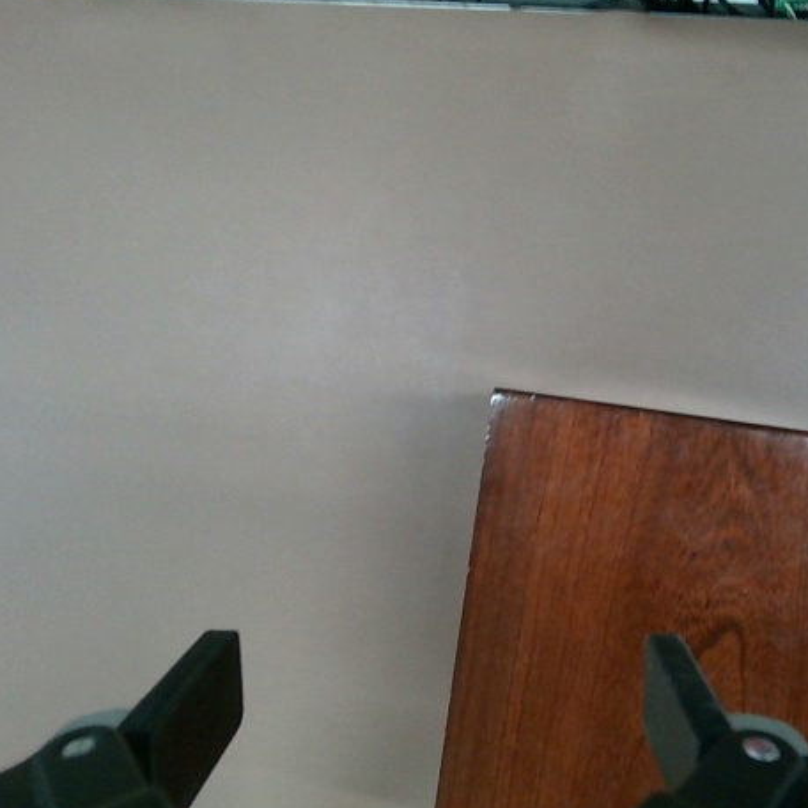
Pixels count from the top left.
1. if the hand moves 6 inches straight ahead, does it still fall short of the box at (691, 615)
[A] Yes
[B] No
A
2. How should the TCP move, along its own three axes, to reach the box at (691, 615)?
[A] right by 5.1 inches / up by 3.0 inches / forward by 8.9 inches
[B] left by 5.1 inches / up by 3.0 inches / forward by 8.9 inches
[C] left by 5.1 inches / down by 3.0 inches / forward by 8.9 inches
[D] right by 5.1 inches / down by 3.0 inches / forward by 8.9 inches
D
